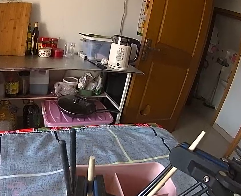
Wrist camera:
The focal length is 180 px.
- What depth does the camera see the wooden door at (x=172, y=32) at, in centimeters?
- 142.4cm.
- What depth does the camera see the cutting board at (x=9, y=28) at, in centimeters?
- 106.2cm.
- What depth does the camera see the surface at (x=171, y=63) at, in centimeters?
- 157.4cm.
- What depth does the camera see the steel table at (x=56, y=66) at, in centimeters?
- 104.8cm.
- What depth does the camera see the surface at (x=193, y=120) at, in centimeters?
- 267.9cm.
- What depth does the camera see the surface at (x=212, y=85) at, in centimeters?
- 361.4cm.
